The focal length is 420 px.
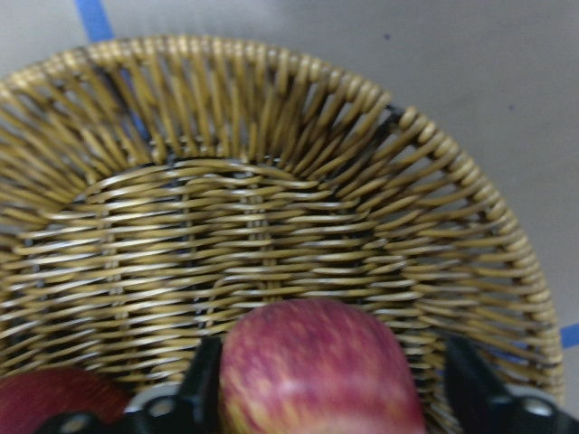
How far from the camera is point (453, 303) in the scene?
0.159 m

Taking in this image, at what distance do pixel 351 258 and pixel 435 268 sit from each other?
1.25 inches

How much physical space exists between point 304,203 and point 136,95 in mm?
71

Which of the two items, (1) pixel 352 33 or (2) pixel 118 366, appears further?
(2) pixel 118 366

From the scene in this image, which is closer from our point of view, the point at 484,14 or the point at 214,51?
the point at 214,51

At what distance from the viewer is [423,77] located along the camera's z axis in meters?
0.161

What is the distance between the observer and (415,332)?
0.576ft

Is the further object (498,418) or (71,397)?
(71,397)

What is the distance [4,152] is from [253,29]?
9.7 centimetres

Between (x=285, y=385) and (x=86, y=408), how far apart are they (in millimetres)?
80

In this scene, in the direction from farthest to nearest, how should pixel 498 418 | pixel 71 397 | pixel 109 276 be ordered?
pixel 109 276, pixel 71 397, pixel 498 418

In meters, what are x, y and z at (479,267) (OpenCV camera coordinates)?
(0.065, 0.017, 0.146)

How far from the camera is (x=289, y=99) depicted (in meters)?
0.132

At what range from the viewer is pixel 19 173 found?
0.489 feet

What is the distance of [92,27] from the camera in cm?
15.9

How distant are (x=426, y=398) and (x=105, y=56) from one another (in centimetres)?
17.3

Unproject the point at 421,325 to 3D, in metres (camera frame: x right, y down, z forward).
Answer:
(0.053, 0.044, 0.172)

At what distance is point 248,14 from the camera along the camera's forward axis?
0.515ft

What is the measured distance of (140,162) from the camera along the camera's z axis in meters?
0.160

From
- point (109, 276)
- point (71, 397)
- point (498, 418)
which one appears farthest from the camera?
point (109, 276)

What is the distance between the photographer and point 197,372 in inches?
4.69

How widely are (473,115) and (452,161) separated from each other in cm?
4.8

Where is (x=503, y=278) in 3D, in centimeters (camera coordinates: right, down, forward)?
(7.0, 2.0, 13.9)
